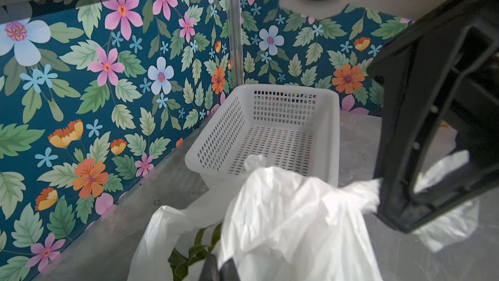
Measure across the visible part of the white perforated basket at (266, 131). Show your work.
Real size ≈ 28.5 cm
Edge pixels: (200, 133), (338, 134)
Size in the image = √((338 − 200)² + (134 − 133)²) = 138 px
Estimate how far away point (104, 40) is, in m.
0.458
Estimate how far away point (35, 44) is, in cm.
36.8
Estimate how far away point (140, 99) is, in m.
0.556
